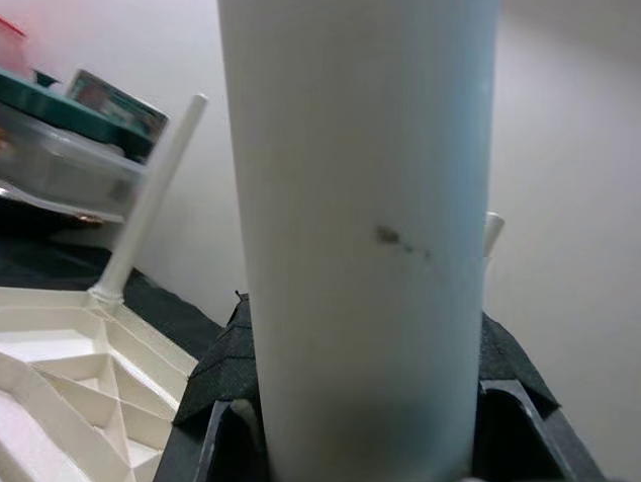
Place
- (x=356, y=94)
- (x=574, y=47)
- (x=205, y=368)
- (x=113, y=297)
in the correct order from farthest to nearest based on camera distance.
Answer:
(x=574, y=47)
(x=113, y=297)
(x=205, y=368)
(x=356, y=94)

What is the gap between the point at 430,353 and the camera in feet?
0.192

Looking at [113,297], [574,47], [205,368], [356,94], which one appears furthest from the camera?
[574,47]

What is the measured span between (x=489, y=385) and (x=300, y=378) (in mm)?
30

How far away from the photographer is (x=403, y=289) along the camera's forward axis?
0.184 feet

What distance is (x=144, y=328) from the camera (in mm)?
556

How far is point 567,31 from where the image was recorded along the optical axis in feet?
2.664

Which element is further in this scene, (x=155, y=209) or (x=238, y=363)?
(x=155, y=209)

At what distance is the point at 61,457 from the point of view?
11.96 inches

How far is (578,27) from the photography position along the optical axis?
0.810 metres

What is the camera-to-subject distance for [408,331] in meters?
0.057

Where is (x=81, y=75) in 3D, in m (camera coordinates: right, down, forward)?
(-0.449, -0.311, 0.775)

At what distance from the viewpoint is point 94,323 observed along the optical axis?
1.738 ft

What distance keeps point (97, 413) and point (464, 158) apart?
1.285ft

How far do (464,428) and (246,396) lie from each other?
3.3cm

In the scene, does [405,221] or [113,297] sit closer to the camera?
[405,221]

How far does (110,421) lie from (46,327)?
20.2 cm

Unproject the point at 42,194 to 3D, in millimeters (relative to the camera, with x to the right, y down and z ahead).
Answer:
(-406, -67, 604)

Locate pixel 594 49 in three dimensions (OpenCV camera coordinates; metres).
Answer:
(0.543, -0.379, 0.806)

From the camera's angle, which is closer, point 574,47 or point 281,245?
point 281,245

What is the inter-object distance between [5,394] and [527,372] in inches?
15.31

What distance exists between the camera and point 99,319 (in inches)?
20.99

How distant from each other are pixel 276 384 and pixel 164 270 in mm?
854
